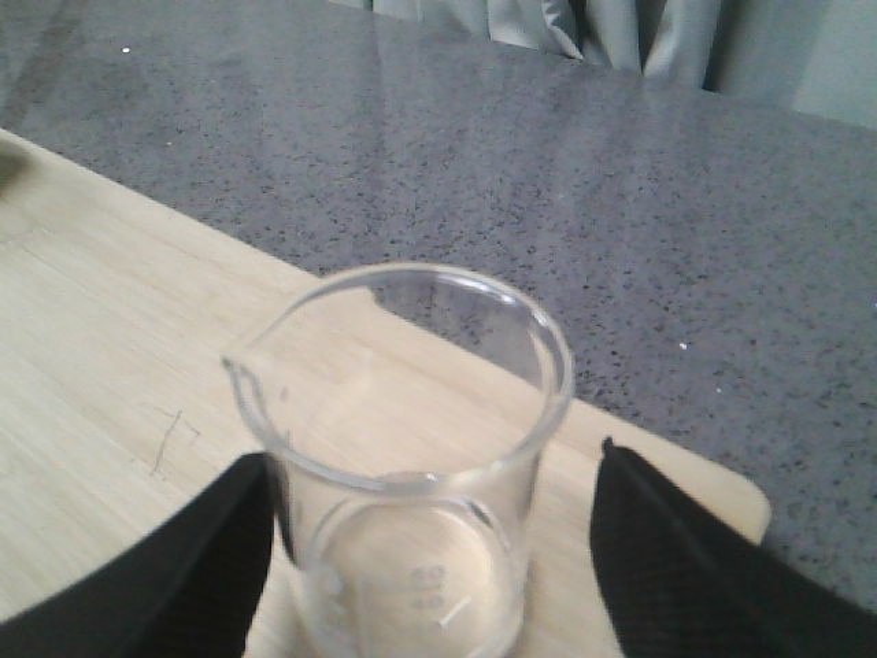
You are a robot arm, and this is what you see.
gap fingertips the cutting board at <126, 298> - 14.0 cm.
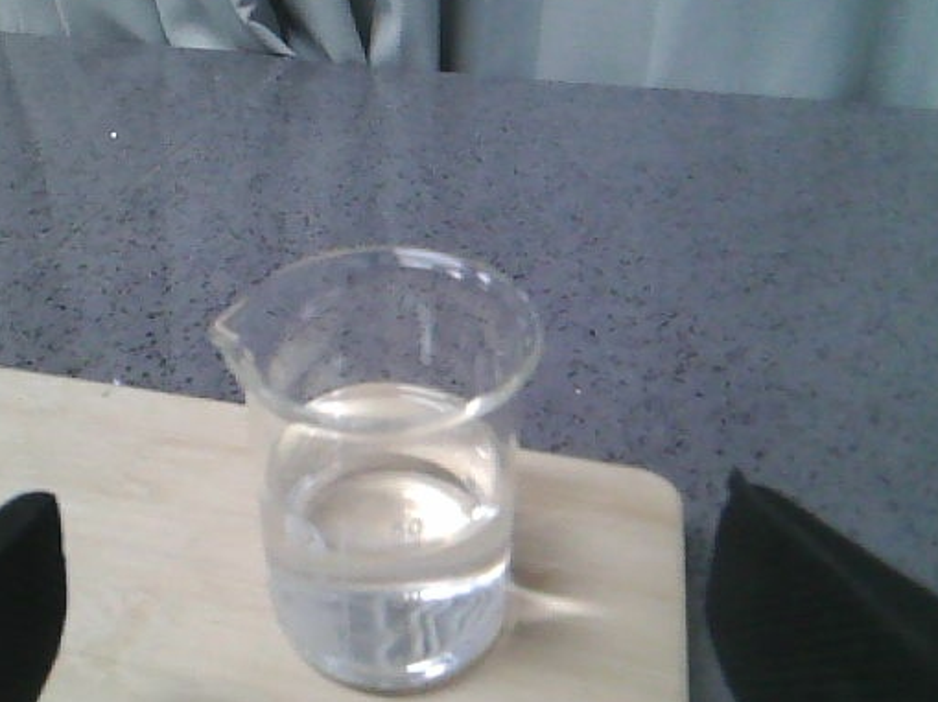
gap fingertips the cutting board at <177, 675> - 6.4 cm.
